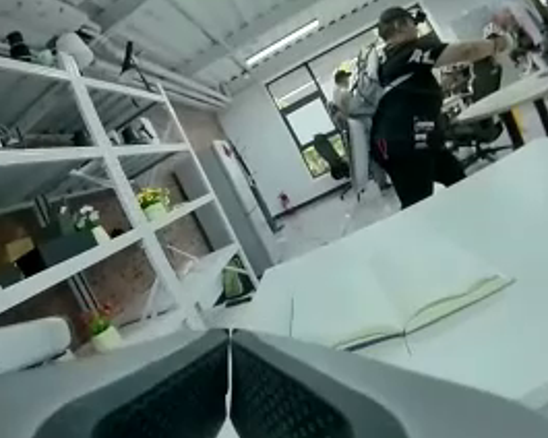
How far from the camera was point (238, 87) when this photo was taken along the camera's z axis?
17.770 ft

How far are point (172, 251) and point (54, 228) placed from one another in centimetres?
165.5

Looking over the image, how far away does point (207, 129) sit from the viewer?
5060mm

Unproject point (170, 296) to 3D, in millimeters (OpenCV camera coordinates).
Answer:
(-464, 363, 1373)

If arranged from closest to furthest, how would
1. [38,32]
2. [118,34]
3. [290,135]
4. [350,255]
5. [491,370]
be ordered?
[491,370] < [350,255] < [38,32] < [118,34] < [290,135]

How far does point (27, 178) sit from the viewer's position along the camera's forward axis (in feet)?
3.629

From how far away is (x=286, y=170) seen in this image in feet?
18.637

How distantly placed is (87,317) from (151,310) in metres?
0.339

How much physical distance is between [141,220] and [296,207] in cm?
455.1

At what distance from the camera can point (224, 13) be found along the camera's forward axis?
317.1cm

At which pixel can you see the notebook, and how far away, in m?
(404, 292), 0.446 m

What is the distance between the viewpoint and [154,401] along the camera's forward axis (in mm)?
74

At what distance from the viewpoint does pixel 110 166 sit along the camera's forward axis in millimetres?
1305

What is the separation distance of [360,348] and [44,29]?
2473 mm

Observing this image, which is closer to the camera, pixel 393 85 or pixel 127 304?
pixel 393 85

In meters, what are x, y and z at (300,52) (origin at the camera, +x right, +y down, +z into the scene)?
(0.542, -2.958, 5.157)

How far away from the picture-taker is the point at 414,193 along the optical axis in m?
1.700
